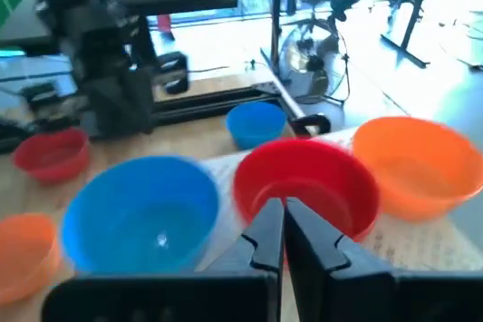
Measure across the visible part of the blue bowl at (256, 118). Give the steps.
Actual size ≈ 11.7 cm
Edges: (230, 133), (282, 111)
Apparent size = √((282 - 230)² + (133 - 111)²) = 56 px
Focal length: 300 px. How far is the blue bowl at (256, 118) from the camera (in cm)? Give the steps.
Depth = focal length × actual size / apparent size = 300 × 11.7 / 56 = 62.7 cm
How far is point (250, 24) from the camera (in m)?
3.36
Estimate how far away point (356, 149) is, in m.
0.28
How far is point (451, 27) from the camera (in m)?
3.23
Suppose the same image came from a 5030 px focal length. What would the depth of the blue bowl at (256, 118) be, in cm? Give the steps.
Depth = focal length × actual size / apparent size = 5030 × 11.7 / 56 = 1050.9 cm
